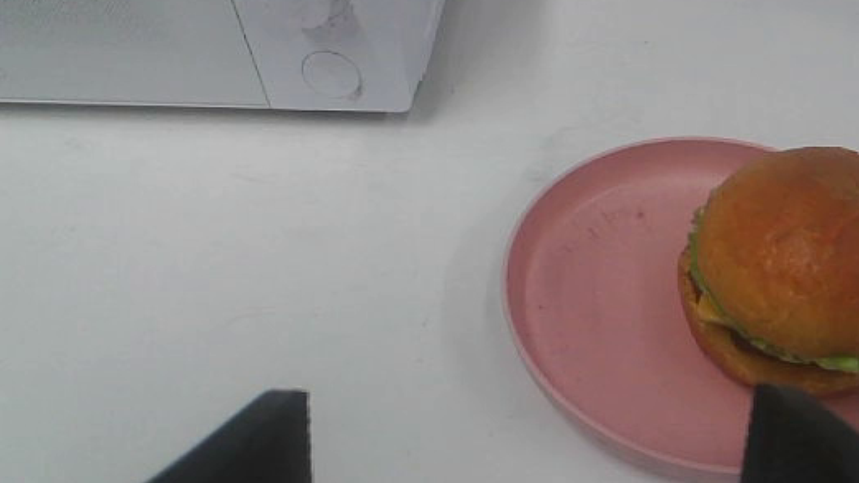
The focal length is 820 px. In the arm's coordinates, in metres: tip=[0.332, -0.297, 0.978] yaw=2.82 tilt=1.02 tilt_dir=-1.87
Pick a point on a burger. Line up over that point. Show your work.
Burger: at (815, 267)
Going straight down, the gripper lands: below the picture
Error right in the picture ≈ 0.115 m
Error up in the picture ≈ 0.143 m
Picture right, in the arm's axes = (cos(yaw), sin(yaw)) = (cos(2.82), sin(2.82)) = (-0.949, 0.316)
Picture up, in the arm's axes = (-sin(yaw), cos(yaw)) = (-0.316, -0.949)
Move = error right · picture right + error up · picture up = 0.115 · (-0.949, 0.316) + 0.143 · (-0.316, -0.949) = (-0.154, -0.099) m
Target = tip + move = (0.332, -0.297) + (-0.154, -0.099) = (0.178, -0.396) m
Distance to move = √((-0.154)² + (-0.099)²) = 0.183 m
Lined up before the move (within 0.02 m)? 0.183 ≥ 0.02, so no
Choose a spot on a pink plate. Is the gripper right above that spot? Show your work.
Pink plate: at (602, 300)
Going straight down, the gripper lands: below the picture
Error right in the picture ≈ 0.038 m
Error up in the picture ≈ 0.192 m
Picture right, in the arm's axes = (cos(yaw), sin(yaw)) = (cos(2.82), sin(2.82)) = (-0.949, 0.316)
Picture up, in the arm's axes = (-sin(yaw), cos(yaw)) = (-0.316, -0.949)
Move = error right · picture right + error up · picture up = 0.038 · (-0.949, 0.316) + 0.192 · (-0.316, -0.949) = (-0.097, -0.170) m
Target = tip + move = (0.332, -0.297) + (-0.097, -0.170) = (0.235, -0.467) m
Distance to move = √((-0.097)² + (-0.170)²) = 0.196 m
Lined up (within 0.02 m)? 0.196 ≥ 0.02, so no
